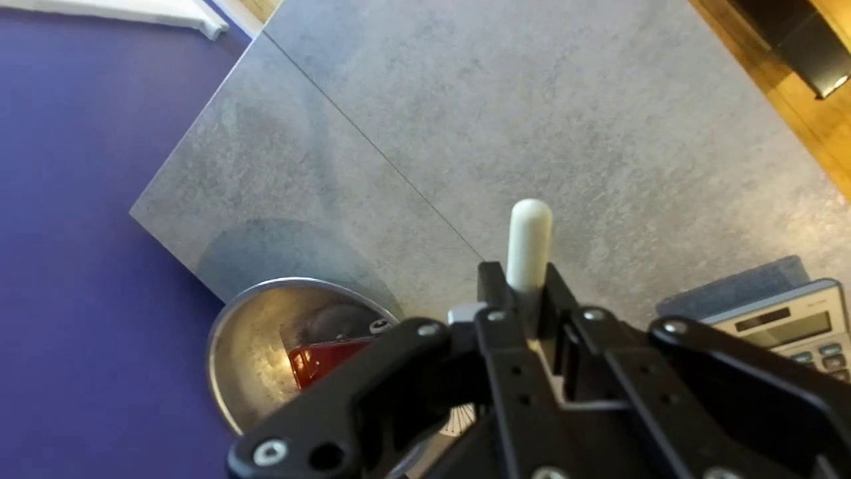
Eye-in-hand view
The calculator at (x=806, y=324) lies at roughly 35.1 cm from the camera.
